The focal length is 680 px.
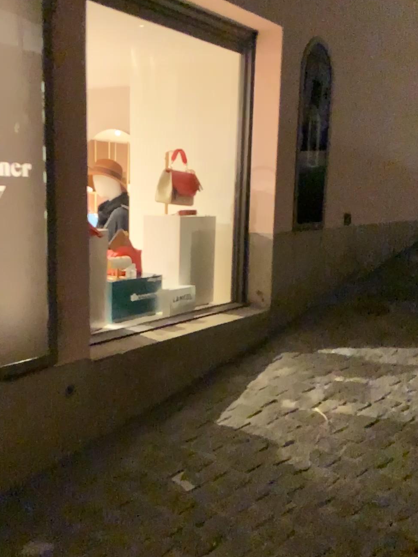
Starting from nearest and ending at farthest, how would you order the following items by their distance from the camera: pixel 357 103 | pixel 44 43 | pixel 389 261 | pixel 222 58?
pixel 44 43, pixel 222 58, pixel 357 103, pixel 389 261

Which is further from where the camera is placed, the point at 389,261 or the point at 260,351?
the point at 389,261

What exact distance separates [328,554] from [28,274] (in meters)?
1.28

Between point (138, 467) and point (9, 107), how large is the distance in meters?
1.29

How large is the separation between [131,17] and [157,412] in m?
1.73

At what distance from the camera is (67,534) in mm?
2012

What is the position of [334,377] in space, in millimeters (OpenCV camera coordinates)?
(584, 460, 3145)

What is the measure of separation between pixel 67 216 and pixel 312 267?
84.6 inches

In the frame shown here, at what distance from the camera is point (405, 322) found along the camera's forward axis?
3865 mm

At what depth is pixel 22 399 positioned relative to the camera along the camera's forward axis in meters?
2.29

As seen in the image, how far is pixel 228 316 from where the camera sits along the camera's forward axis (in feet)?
11.3

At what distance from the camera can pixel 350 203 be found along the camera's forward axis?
4.58m

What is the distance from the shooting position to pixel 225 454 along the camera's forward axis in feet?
8.11

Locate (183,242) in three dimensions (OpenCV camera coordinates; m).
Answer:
(-0.14, -0.20, 3.71)

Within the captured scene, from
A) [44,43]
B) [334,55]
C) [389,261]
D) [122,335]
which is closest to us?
[44,43]

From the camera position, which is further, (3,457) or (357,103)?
(357,103)

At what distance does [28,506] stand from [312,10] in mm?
3031

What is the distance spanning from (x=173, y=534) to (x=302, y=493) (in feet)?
1.52

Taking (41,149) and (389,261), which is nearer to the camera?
(41,149)

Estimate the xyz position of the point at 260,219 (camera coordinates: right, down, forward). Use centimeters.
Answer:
(28, -32, 373)

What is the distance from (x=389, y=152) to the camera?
4993mm

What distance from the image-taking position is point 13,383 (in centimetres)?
225

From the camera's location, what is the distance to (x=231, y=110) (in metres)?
3.80
